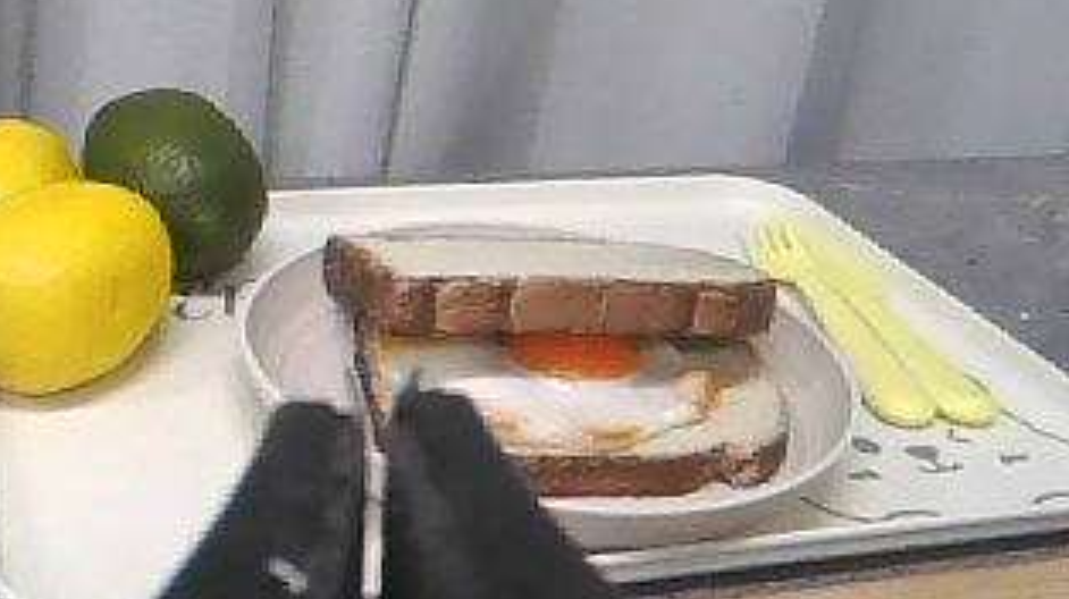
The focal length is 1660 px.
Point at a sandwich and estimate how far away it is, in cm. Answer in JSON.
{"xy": [611, 362], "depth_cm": 52.6}
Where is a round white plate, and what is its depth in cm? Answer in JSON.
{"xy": [291, 325], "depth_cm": 58.9}
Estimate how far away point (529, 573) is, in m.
0.092
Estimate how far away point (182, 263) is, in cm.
60.0
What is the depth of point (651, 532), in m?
0.464
